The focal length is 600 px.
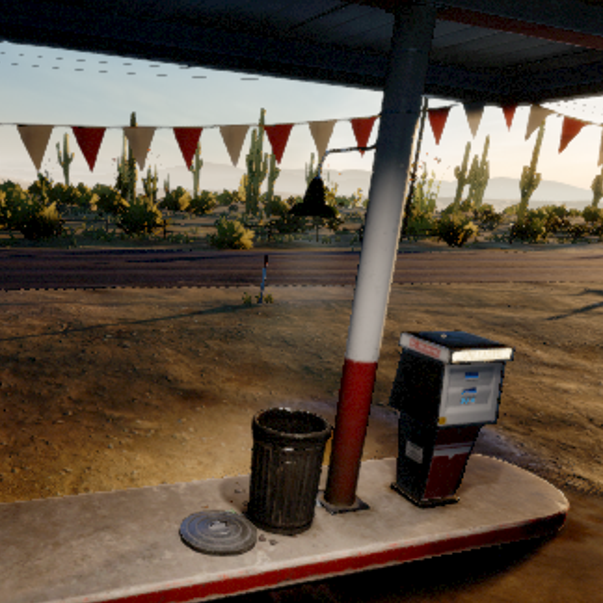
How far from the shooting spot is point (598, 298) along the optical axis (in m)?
19.3

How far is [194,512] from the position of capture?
4854 millimetres

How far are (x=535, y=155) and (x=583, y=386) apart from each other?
149ft

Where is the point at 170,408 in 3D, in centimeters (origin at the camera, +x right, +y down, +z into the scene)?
(-173, 140, 758)

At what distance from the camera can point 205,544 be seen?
4.31 m

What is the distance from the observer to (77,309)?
38.7ft

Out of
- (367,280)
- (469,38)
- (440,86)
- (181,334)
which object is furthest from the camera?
(181,334)

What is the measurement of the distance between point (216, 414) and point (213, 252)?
17.0 metres

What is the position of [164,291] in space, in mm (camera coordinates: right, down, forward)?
(-3446, -229, 14815)

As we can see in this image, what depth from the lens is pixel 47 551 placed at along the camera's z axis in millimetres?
3976

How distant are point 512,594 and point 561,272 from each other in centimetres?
2112

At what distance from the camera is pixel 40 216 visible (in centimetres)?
2321

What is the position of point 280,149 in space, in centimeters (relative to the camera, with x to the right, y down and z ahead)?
(-29, -156, 682)

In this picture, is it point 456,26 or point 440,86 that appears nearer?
point 456,26

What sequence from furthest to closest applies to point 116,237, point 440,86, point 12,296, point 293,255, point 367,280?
point 116,237
point 293,255
point 12,296
point 440,86
point 367,280

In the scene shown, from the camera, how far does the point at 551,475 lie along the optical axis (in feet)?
23.6

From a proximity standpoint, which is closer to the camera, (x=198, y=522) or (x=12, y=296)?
(x=198, y=522)

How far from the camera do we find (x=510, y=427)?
8.54 m

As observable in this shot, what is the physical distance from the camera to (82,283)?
14548 millimetres

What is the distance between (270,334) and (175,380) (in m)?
3.32

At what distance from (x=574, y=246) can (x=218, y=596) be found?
3886 cm

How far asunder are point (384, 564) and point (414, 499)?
900 mm

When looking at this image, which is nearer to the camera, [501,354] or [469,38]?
[501,354]
